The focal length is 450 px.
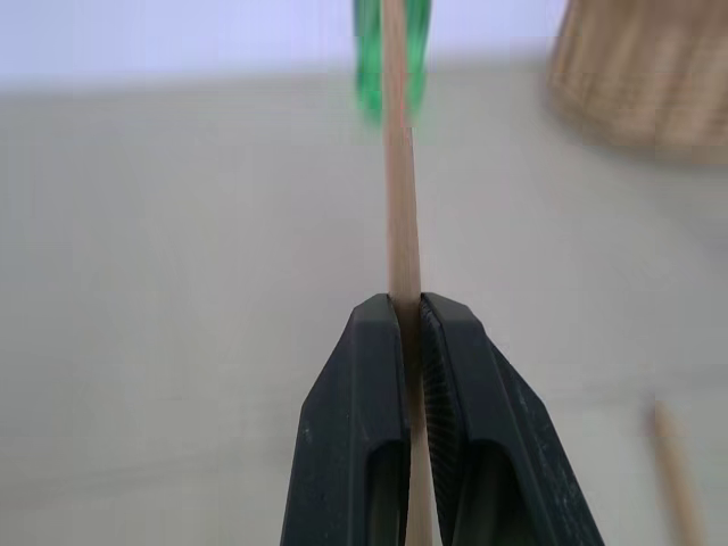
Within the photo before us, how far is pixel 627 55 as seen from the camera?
0.313 metres

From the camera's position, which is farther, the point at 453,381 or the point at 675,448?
the point at 675,448

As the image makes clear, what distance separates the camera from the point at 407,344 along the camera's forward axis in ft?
0.294

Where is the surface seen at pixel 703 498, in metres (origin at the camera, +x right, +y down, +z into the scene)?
(0.133, 0.088, 0.173)

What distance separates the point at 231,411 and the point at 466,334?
15.4 centimetres

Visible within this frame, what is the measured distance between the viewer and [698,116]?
311 mm

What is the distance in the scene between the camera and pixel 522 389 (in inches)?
2.64

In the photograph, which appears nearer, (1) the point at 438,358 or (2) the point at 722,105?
(1) the point at 438,358

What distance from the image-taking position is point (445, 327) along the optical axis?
0.246 ft

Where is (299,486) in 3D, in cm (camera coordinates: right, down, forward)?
(-0.8, 2.6, 5.6)

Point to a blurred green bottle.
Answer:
(367,64)

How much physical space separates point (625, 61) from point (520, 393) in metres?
0.344

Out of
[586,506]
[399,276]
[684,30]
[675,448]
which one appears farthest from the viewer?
[684,30]

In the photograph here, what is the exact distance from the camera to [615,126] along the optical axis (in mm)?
341

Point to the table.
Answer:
(171,250)

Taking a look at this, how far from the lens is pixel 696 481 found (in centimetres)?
17.7

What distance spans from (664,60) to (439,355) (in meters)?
0.339

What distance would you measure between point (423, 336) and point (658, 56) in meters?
0.330

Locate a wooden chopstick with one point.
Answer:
(398, 205)

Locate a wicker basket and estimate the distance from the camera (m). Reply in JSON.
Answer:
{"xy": [648, 74], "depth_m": 0.311}

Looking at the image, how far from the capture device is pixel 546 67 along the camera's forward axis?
399 mm
